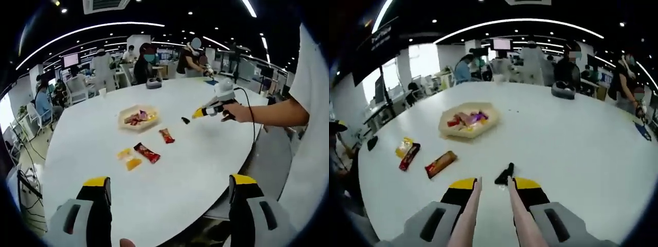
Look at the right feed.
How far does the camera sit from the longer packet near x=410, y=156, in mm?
219 mm.
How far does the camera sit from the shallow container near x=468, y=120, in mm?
334 mm.
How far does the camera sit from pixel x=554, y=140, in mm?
263 mm.
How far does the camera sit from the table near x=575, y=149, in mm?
226 mm.
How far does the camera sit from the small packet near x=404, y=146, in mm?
246 mm.
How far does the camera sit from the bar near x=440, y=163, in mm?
205 mm.
